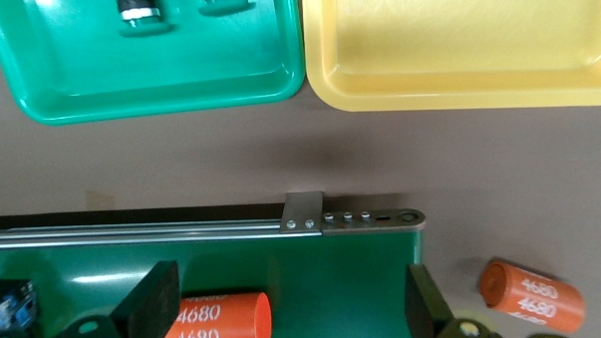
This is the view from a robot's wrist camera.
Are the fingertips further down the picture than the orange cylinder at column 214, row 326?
no
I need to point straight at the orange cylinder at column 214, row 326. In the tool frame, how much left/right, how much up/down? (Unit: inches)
2.9 inches left, 4.3 inches down
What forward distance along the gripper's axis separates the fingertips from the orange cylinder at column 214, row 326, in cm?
13.0 centimetres
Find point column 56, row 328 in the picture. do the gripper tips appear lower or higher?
higher
